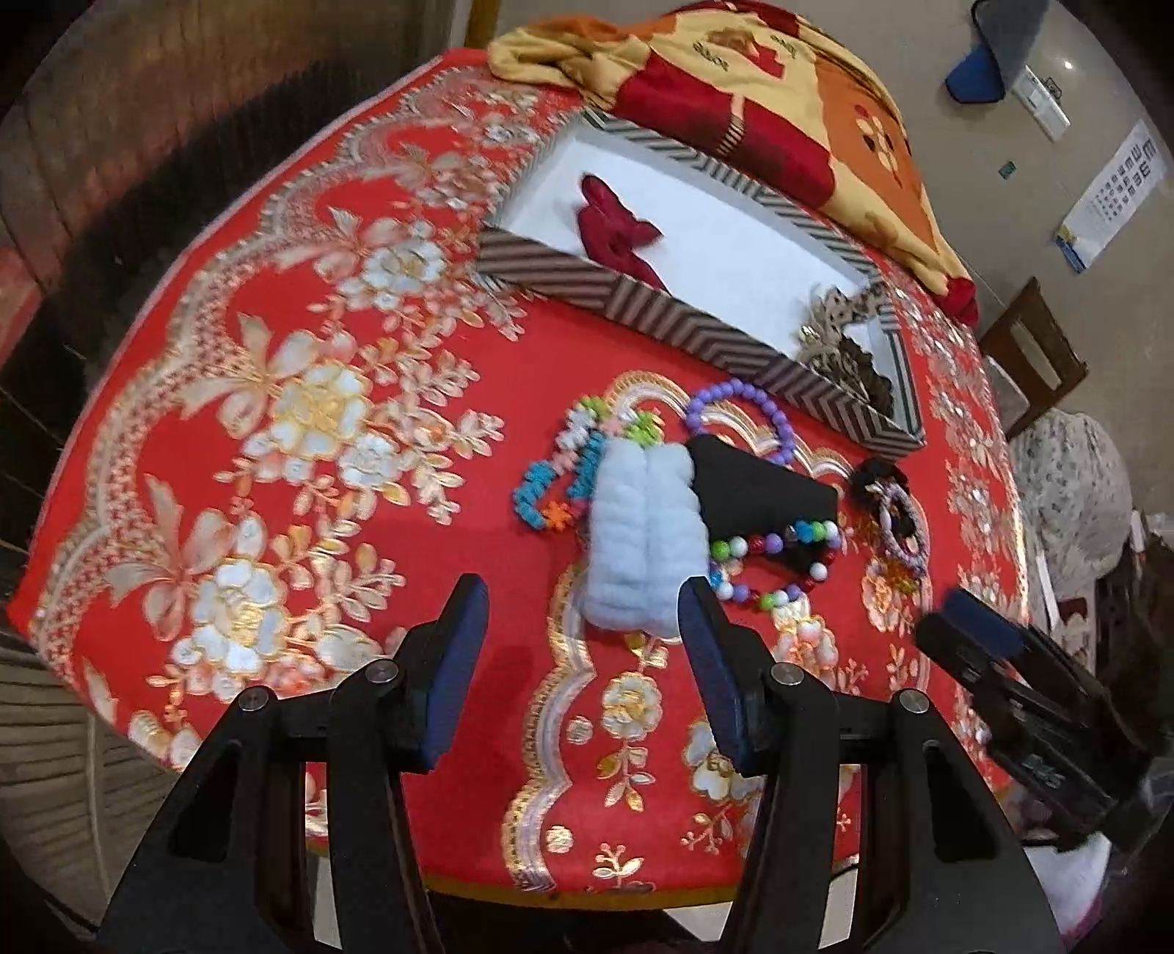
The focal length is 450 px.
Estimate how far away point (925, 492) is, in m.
0.30
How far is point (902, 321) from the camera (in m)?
0.40
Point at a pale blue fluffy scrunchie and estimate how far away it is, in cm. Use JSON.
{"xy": [650, 541], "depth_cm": 17.1}
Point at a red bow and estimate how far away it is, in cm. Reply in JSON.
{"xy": [613, 233], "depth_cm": 24.2}
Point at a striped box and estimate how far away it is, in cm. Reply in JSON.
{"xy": [507, 260], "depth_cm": 22.5}
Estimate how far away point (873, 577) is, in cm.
24.8
